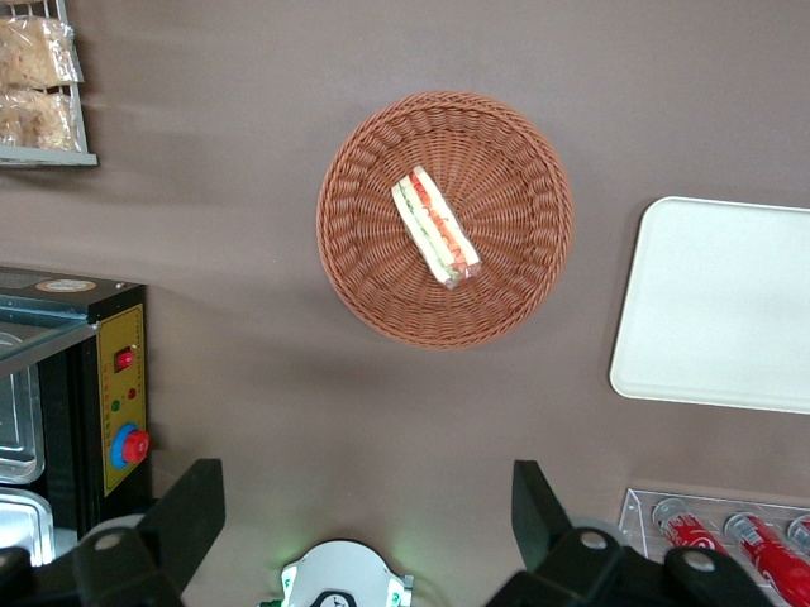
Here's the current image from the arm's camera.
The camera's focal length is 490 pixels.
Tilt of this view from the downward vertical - 14°
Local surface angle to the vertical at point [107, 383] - 1°
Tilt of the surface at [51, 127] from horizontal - 8°
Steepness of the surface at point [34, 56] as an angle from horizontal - 2°
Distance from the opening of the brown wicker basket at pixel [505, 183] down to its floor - 4.4 cm
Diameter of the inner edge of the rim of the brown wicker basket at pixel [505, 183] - 27.8 cm
